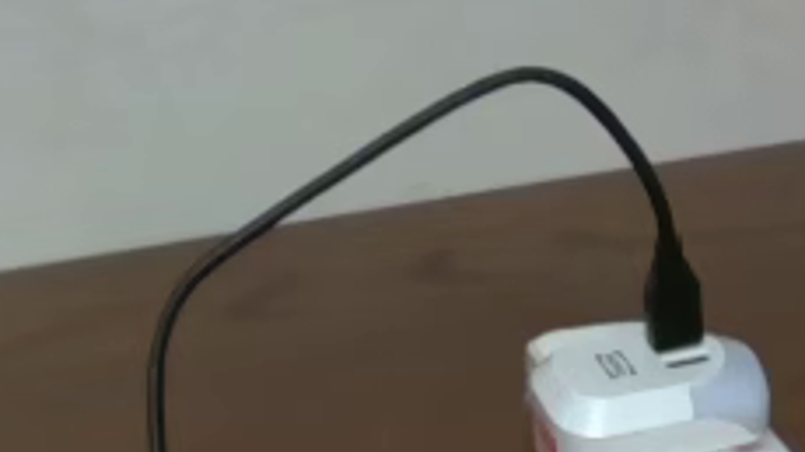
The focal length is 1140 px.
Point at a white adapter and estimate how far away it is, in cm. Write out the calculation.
Position in the image: (645, 418)
Edge pixels: (532, 426), (765, 376)
Apparent size = √((765 − 532)² + (426 − 376)²) = 238 px
Real size ≈ 7.3 cm
Distance = focal length × real size / apparent size = 1140 × 7.3 / 238 = 35.0 cm
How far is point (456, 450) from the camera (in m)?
0.413
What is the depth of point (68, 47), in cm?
55.9
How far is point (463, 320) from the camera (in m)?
0.493
